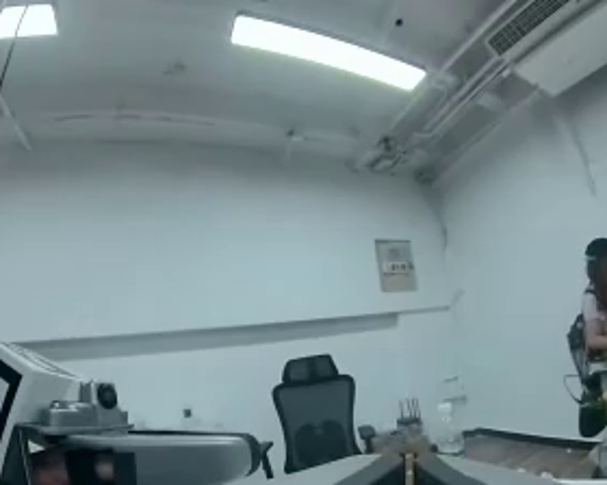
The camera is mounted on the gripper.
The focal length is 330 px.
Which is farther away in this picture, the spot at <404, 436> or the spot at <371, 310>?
the spot at <371, 310>
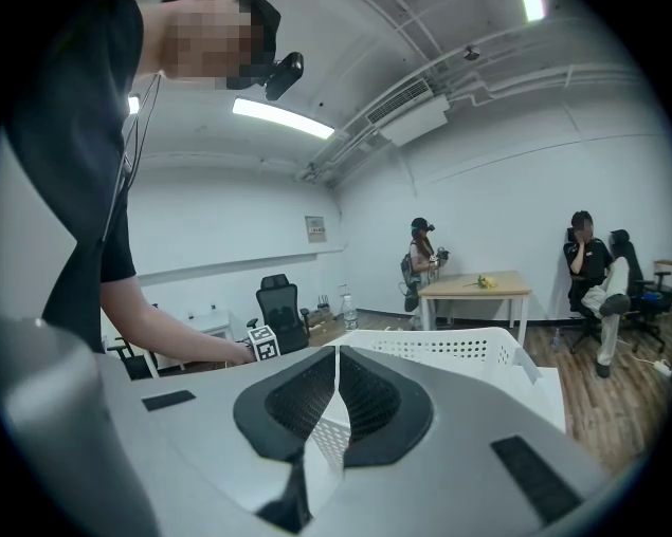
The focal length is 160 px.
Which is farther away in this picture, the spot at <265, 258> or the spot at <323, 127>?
the spot at <265, 258>
